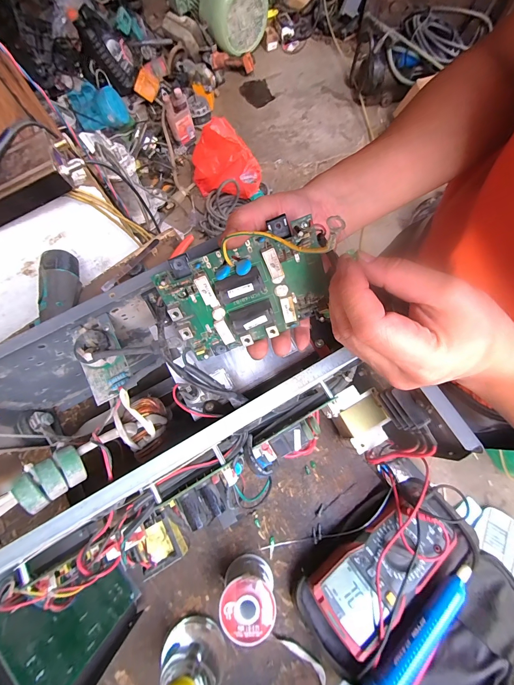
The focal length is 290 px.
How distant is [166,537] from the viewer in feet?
0.911

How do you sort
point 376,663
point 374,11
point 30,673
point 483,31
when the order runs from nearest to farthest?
point 30,673 < point 376,663 < point 483,31 < point 374,11

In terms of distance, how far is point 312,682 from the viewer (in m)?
0.357

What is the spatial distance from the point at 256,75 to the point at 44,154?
6.088 ft

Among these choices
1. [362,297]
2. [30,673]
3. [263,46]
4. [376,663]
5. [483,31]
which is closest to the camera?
[362,297]

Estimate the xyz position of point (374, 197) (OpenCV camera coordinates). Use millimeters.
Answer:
(110, -135, 275)

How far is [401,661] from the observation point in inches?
12.45

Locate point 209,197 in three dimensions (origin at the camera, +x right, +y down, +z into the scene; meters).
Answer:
(-0.235, -0.712, 1.436)

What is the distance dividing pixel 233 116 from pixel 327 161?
58.2 centimetres

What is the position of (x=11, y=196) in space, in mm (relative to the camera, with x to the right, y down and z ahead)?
(-326, -194, 389)

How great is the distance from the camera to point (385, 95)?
154.5 centimetres

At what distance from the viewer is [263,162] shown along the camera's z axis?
151.8 cm

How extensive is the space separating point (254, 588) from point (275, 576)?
2.72 inches

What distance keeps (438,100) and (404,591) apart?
1.680 feet

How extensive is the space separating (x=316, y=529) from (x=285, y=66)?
7.494ft

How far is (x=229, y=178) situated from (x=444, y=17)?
1.304 metres

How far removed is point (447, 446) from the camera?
28.9 cm

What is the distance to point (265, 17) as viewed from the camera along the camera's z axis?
1.650 metres

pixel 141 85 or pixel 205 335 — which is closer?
pixel 205 335

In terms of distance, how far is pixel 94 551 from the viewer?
0.254 meters

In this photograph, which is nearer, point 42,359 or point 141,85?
point 42,359

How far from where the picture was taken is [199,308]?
239 millimetres

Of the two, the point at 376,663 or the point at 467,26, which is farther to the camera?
the point at 467,26
